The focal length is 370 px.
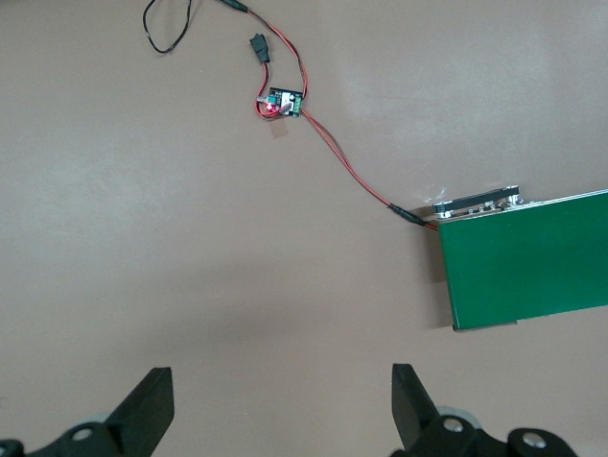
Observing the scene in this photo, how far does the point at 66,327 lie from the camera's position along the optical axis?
24.73 inches

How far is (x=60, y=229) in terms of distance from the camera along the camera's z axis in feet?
1.987

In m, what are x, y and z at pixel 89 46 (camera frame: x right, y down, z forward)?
(-0.323, -0.274, 0.563)

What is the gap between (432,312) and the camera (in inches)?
22.32

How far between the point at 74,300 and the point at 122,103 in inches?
13.10

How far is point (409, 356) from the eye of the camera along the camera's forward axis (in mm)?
580

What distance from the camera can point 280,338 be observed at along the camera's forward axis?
0.595 m

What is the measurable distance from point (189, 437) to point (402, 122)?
623 millimetres

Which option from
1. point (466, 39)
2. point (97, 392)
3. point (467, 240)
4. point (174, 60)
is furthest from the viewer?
point (97, 392)

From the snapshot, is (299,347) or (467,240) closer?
(467,240)

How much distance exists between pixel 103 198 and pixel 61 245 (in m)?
0.110

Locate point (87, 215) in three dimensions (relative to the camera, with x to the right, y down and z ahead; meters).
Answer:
(-0.348, -0.021, 0.598)

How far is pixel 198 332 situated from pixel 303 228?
0.808ft

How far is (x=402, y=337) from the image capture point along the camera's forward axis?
0.577 metres

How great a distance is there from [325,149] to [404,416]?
459 mm

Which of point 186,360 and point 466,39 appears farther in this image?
point 186,360

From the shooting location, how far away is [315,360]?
0.595m

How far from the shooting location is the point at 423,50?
521mm

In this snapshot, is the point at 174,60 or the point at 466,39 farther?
the point at 174,60

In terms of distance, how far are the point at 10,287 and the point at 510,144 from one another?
2.717 ft

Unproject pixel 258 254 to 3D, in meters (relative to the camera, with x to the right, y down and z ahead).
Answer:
(-0.071, 0.041, 0.581)

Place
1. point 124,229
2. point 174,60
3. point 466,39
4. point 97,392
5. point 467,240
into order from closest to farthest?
point 467,240
point 466,39
point 174,60
point 124,229
point 97,392

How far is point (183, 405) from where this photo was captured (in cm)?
62.7
